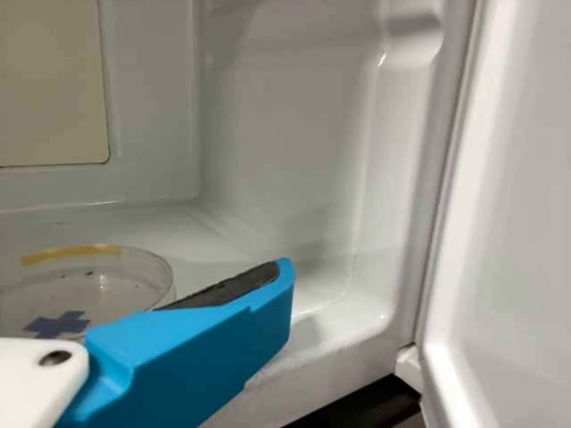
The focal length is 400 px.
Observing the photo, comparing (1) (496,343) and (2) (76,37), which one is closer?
(1) (496,343)

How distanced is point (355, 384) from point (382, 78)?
160 millimetres

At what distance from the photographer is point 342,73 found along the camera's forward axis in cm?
22.7

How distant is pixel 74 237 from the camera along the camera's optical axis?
1.057 ft

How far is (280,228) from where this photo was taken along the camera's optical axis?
29.7 centimetres

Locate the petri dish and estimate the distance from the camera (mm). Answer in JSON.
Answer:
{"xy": [98, 290], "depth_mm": 228}

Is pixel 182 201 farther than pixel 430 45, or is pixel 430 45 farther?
pixel 182 201

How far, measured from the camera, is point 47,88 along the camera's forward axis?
1.113ft

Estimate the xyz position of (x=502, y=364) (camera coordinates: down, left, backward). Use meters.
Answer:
(0.060, -0.086, -0.160)

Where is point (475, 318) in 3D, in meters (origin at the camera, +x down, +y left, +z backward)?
(0.044, -0.080, -0.170)

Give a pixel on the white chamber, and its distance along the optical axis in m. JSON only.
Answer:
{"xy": [285, 134], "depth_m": 0.279}

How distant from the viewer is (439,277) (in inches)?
7.07

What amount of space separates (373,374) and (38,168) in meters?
0.323

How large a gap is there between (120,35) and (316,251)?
0.849 feet

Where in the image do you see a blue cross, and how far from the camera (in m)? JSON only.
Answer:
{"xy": [57, 324], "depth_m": 0.197}

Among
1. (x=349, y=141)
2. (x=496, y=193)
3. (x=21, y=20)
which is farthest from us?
(x=21, y=20)

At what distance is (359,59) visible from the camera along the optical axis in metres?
0.214

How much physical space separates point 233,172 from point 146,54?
0.135 meters

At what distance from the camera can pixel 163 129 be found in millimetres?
390

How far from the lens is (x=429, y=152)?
0.624 ft
